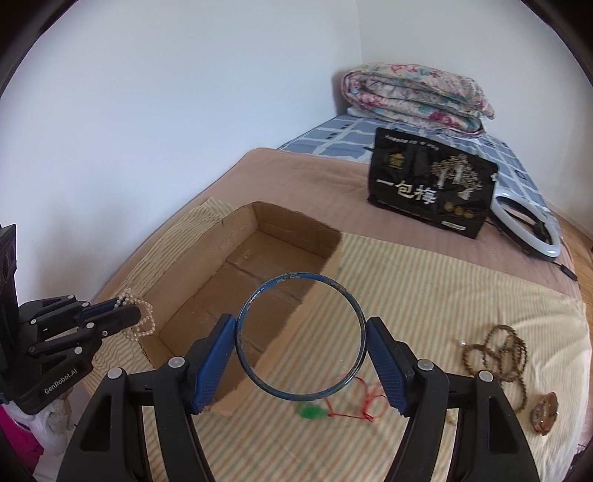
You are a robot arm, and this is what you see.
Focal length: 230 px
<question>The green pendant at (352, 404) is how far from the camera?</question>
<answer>Roughly 197 mm.</answer>
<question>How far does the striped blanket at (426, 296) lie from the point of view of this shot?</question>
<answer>I'd estimate 272 mm.</answer>
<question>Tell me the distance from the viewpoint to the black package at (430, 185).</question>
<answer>The black package at (430, 185) sits about 335 mm away.</answer>
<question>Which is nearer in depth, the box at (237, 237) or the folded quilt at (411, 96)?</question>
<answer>The closer one is the box.</answer>
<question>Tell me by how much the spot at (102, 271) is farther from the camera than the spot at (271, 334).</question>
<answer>91 mm behind.</answer>
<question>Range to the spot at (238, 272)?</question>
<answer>The camera is 328 mm from the spot at (238, 272).</answer>
